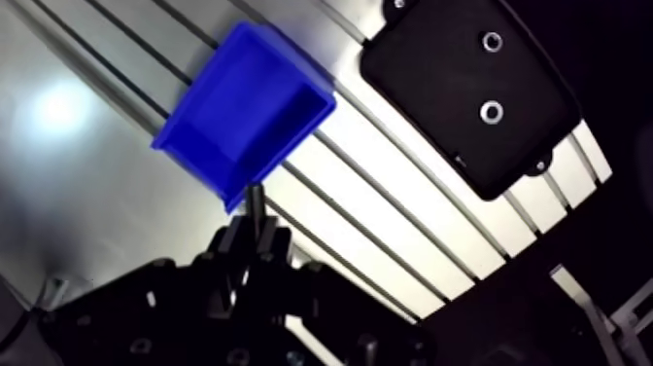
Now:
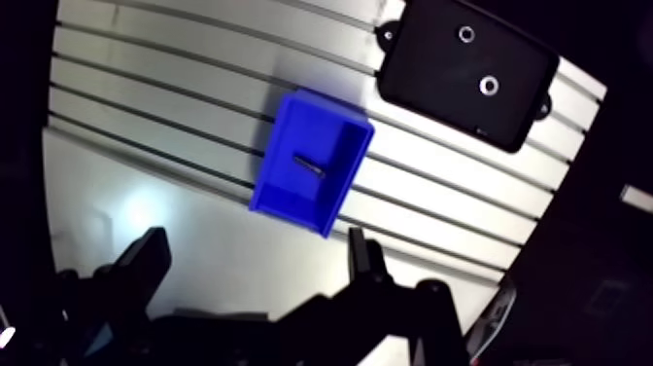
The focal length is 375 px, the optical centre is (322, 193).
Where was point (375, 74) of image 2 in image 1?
[364, 43]
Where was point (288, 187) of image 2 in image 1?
[209, 135]
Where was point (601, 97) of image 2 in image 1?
[601, 179]
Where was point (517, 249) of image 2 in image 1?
[441, 303]
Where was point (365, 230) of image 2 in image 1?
[281, 218]
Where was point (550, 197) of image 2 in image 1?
[501, 262]
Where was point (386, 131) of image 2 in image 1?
[348, 114]
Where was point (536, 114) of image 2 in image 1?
[530, 169]
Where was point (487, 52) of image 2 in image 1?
[507, 73]
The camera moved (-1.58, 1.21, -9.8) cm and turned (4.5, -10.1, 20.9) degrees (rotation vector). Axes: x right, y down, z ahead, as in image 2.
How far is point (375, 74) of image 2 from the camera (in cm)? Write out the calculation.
Same point in image 1: (364, 43)
Lens distortion: too large to triangulate
Depth by eye ≈ 43.4 cm
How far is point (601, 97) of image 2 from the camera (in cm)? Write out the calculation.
Same point in image 1: (601, 179)
Lens distortion: too large to triangulate
Depth by eye ≈ 39.5 cm
